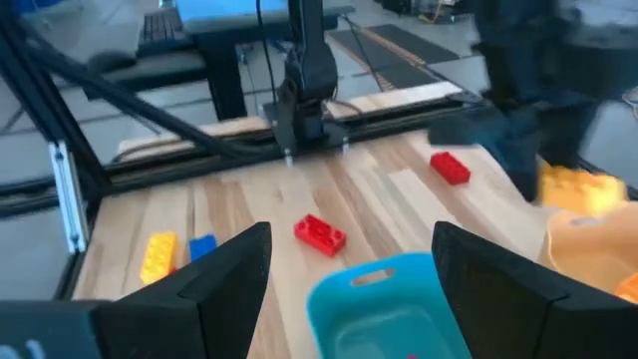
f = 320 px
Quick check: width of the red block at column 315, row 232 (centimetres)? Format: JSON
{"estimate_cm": 3.2}
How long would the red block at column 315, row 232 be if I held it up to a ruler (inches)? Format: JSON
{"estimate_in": 2.6}
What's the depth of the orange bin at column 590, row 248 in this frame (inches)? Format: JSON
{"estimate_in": 15.0}
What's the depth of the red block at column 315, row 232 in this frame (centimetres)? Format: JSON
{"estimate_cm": 41.9}
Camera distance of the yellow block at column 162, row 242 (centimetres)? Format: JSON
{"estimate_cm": 40.9}
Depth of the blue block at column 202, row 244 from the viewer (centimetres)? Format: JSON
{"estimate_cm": 40.6}
